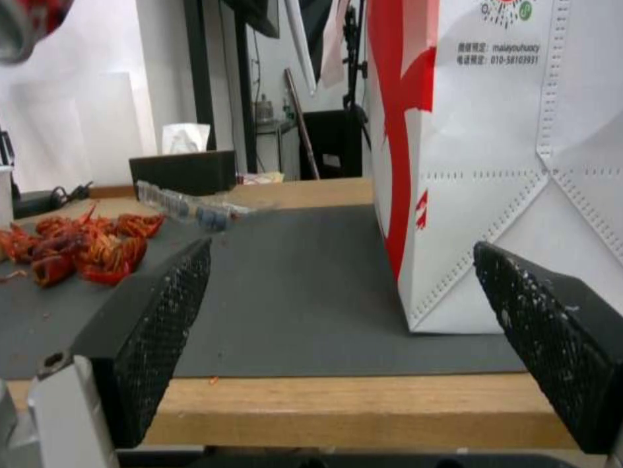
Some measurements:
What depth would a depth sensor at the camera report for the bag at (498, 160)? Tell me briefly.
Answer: Somewhere near 21.8 centimeters.
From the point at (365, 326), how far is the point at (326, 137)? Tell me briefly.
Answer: Just about 257.6 centimeters.
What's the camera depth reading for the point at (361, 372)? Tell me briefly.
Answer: Maybe 22.3 centimeters.
